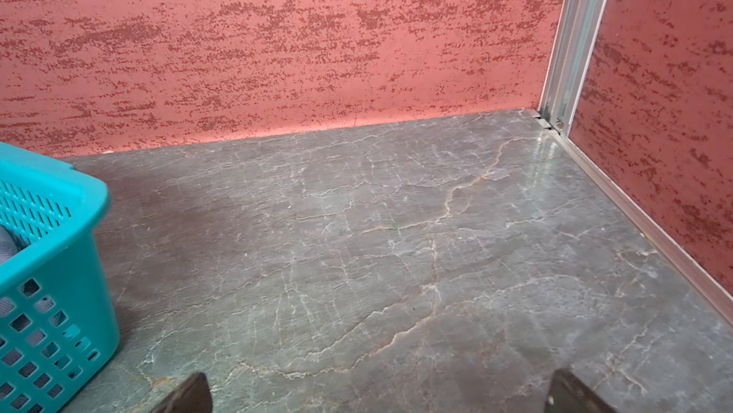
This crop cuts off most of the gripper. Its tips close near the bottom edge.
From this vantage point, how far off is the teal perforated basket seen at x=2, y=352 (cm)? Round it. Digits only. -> 16
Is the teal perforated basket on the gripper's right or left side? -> left
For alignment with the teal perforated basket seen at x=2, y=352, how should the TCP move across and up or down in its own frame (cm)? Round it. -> left: 18; down: 5
